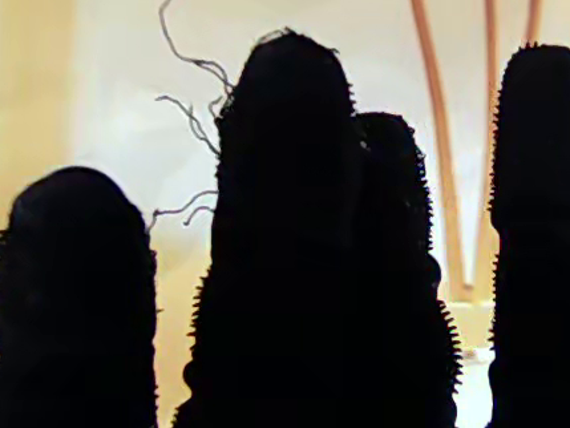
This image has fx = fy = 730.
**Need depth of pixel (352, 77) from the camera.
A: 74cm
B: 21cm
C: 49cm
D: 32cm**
C

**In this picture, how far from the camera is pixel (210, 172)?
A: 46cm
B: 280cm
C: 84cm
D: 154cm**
A

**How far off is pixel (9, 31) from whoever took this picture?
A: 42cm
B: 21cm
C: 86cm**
A

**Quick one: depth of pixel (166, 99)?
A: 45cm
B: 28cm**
A

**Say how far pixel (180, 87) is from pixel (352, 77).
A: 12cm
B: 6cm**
A

